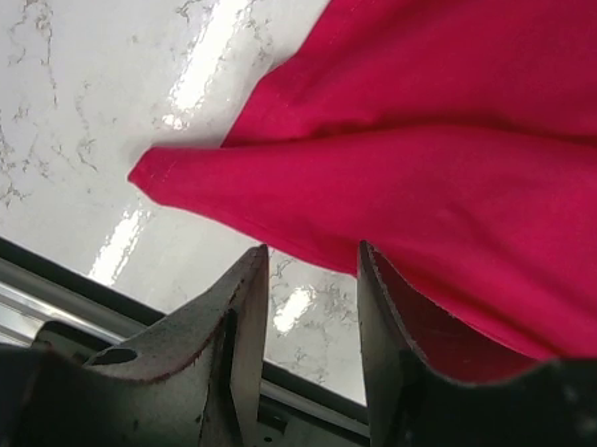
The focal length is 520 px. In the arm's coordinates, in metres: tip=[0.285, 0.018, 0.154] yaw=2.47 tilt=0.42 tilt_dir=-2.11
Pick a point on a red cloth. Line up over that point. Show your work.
Red cloth: at (502, 109)
Going straight down, the gripper lands at: (328, 107)
Error right in the image ≈ 0.091 m
Error up in the image ≈ -0.002 m
Image right, in the arm's axes = (cos(yaw), sin(yaw)) = (cos(2.47), sin(2.47)) = (-0.783, 0.622)
Image up, in the arm's axes = (-sin(yaw), cos(yaw)) = (-0.622, -0.783)
Move = error right * image right + error up * image up = 0.091 * (-0.783, 0.622) + (-0.002) * (-0.622, -0.783) = (-0.070, 0.058) m
Target = tip + move = (0.285, 0.018) + (-0.070, 0.058) = (0.215, 0.076) m
Distance to move = sqrt((-0.070)^2 + 0.058^2) = 0.091 m
Already lined up (within 0.02 m)? 0.091 >= 0.02, so no
